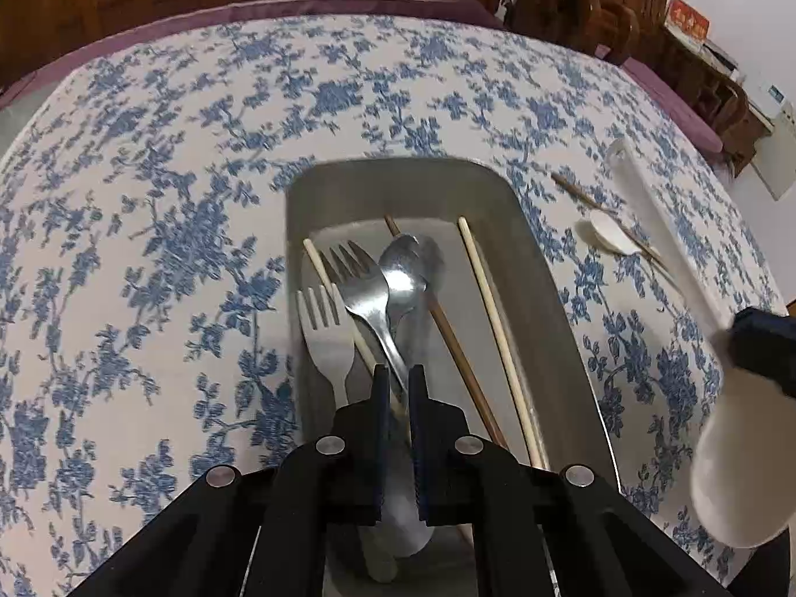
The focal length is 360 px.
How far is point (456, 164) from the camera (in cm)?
19.4
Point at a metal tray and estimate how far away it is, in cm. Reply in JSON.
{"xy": [341, 200], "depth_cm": 20.3}
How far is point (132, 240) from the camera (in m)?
0.197
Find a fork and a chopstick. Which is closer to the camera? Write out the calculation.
Fork: at (328, 339), depth ≈ 17.7 cm
Chopstick: at (434, 304), depth ≈ 20.5 cm
Comparison: 17.7 < 20.5
Closer: fork
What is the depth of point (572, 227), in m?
0.259
